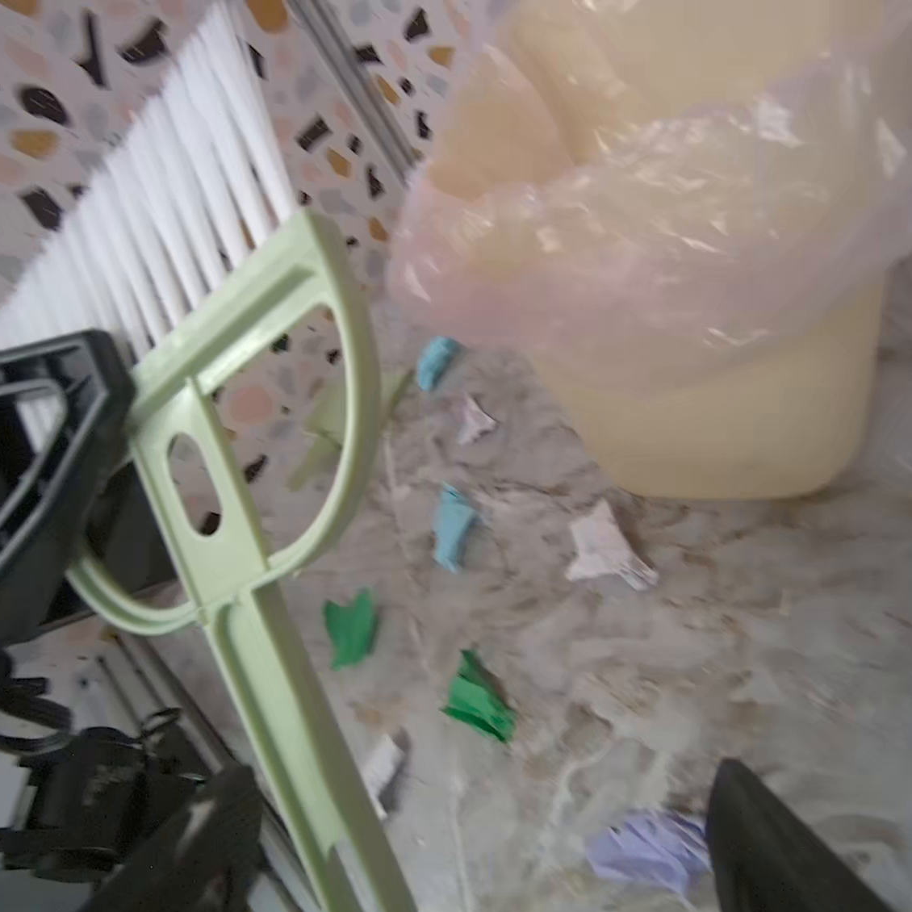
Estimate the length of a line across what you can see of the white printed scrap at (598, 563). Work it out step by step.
Actual size ≈ 4.6 cm
Edge pixels: (574, 580), (627, 543)
Size in pixels = √((627 - 574)² + (580 - 543)²) = 65 px
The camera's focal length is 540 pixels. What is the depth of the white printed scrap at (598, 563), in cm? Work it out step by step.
Distance = focal length · actual size / size in pixels = 540 · 4.6 / 65 = 38.2 cm
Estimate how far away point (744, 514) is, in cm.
38.6
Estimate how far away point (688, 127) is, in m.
0.173
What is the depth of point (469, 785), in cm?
38.6
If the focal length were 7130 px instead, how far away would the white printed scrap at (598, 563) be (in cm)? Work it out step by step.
Distance = focal length · actual size / size in pixels = 7130 · 4.6 / 65 = 504.6 cm
